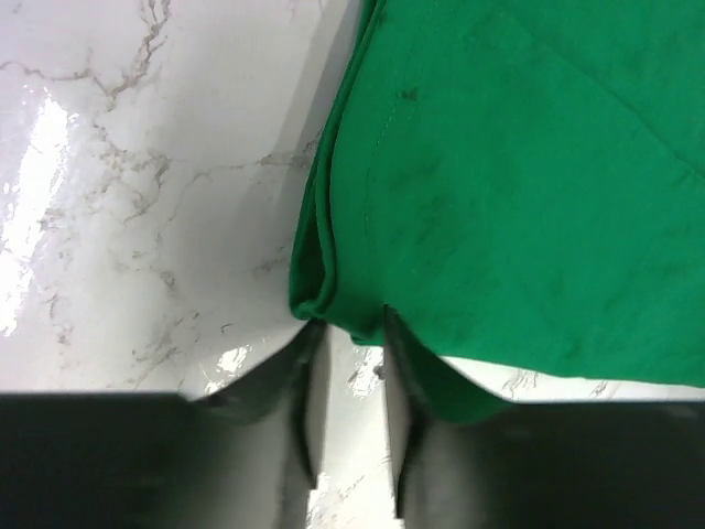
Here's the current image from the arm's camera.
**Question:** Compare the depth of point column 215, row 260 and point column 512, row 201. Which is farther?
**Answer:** point column 512, row 201

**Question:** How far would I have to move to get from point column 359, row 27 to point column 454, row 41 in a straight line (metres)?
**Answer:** about 0.034 m

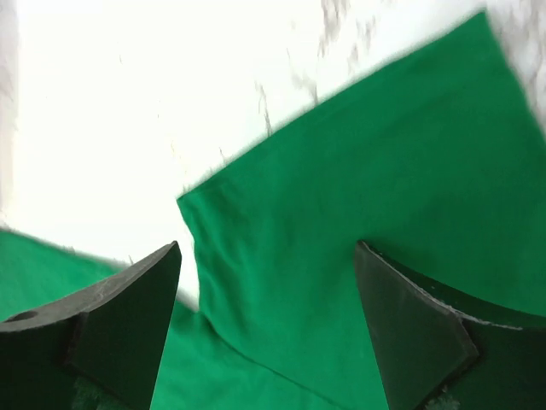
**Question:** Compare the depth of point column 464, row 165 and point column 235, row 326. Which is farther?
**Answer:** point column 235, row 326

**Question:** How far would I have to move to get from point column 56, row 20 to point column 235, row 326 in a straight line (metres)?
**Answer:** about 0.258 m

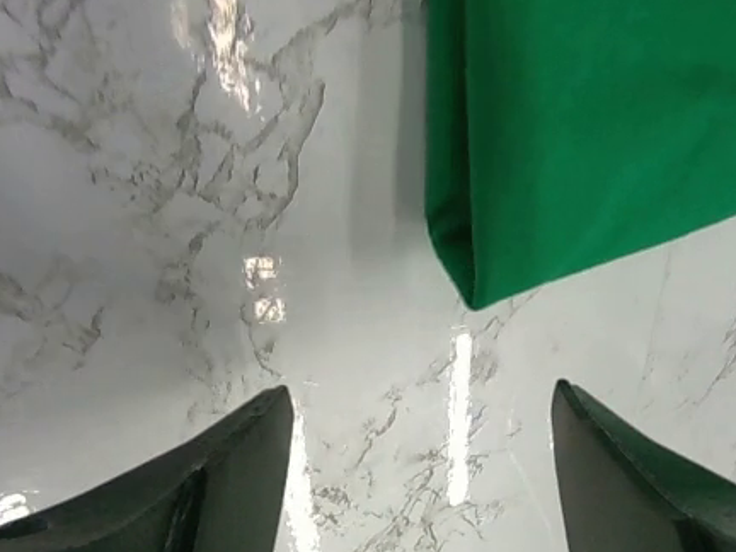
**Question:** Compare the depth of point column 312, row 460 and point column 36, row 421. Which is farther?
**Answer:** point column 312, row 460

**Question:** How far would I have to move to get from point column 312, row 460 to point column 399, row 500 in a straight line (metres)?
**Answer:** about 0.042 m

